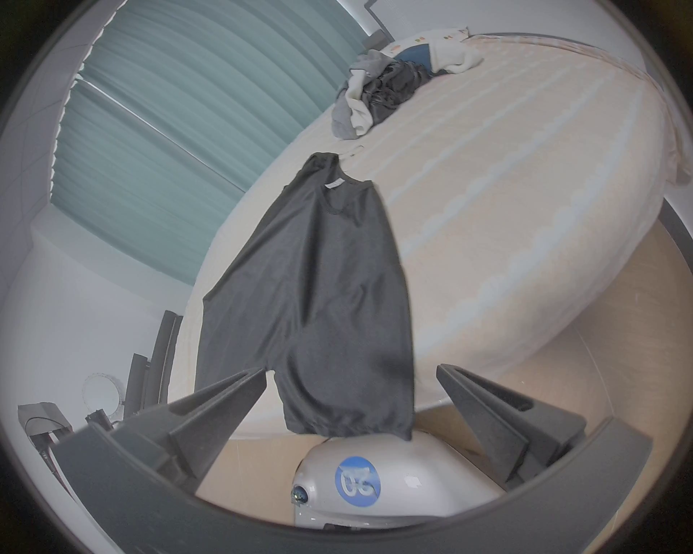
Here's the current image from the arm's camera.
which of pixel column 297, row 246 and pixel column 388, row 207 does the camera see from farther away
pixel column 297, row 246

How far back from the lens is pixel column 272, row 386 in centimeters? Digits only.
20.8

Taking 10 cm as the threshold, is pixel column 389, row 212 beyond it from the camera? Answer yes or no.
yes

